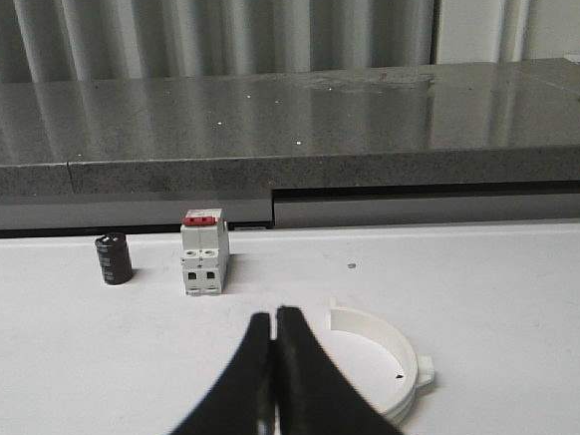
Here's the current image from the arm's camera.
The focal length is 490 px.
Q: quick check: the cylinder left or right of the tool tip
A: Hmm, left.
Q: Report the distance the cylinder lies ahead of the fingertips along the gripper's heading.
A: Close to 34.3 centimeters.
